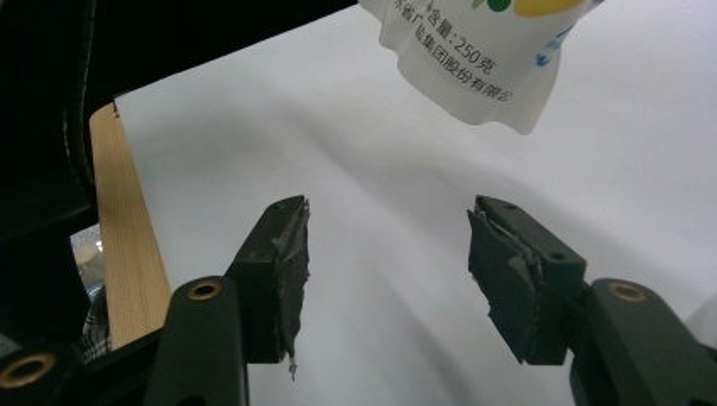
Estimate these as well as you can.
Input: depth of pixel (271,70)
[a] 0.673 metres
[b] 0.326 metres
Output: [b]
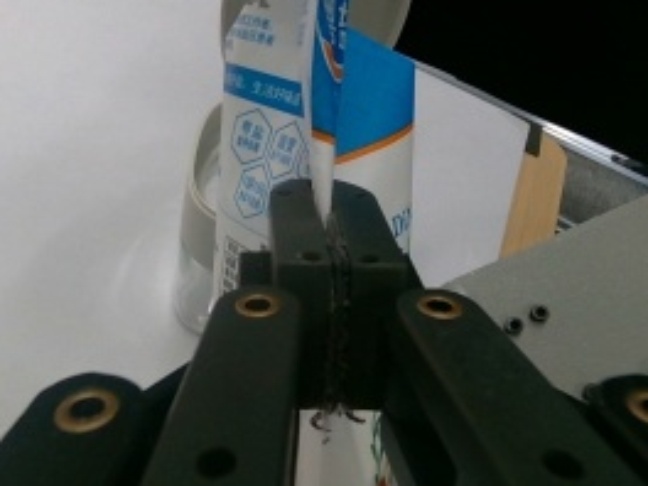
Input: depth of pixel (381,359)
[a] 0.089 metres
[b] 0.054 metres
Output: [a]
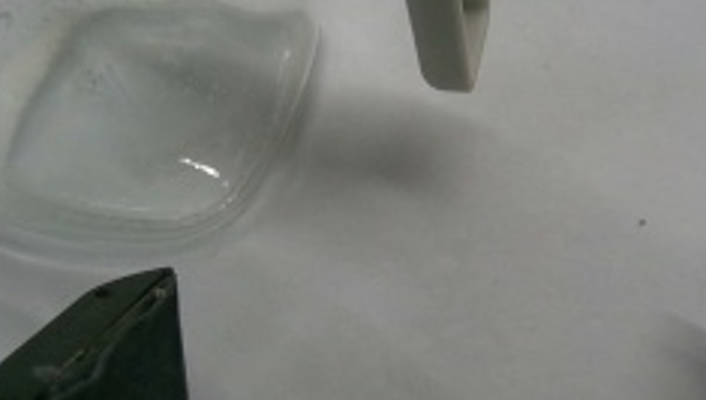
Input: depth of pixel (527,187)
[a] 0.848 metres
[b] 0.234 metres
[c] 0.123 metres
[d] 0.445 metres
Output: [c]
